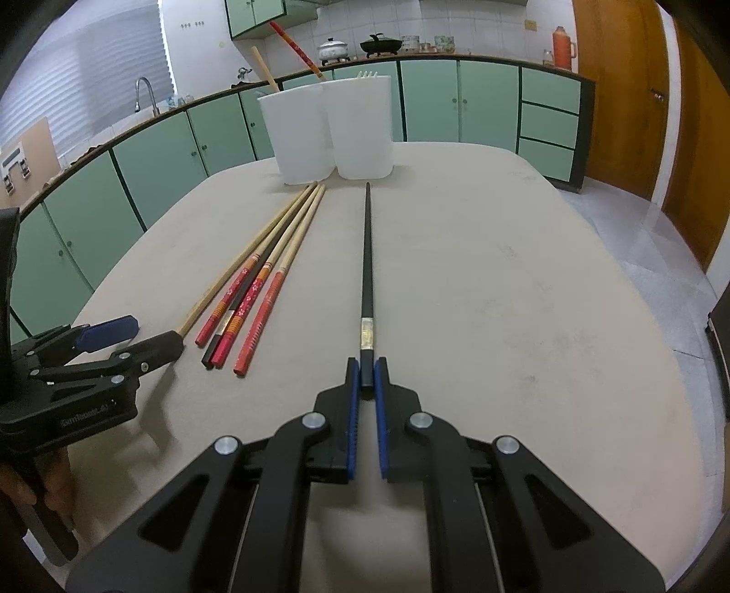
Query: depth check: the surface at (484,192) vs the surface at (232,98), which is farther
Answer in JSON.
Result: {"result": "surface at (232,98)"}
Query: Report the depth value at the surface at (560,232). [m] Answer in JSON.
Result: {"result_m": 0.197}
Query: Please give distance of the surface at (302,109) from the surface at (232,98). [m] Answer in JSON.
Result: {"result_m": 1.676}
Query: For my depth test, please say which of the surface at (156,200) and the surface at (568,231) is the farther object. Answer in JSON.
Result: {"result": "surface at (156,200)"}
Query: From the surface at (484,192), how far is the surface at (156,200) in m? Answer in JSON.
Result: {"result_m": 1.537}
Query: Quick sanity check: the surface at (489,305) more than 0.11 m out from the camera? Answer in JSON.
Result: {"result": true}
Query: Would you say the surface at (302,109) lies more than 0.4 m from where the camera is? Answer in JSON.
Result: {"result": false}
